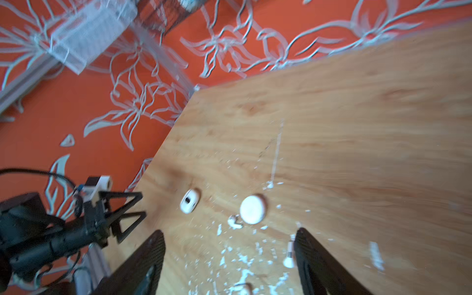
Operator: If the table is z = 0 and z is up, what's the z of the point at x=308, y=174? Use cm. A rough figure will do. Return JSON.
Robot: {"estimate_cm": 0}
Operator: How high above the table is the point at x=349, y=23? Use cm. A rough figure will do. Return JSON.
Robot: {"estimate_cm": 4}
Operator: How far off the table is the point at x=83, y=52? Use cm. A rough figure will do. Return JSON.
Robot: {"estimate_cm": 37}
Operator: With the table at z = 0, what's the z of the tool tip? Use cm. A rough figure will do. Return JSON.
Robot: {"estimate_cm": 22}
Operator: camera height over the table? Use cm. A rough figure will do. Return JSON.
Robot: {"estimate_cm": 30}
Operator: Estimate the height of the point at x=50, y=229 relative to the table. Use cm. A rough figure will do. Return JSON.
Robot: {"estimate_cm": 21}
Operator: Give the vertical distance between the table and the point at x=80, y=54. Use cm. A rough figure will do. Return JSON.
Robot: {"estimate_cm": 37}
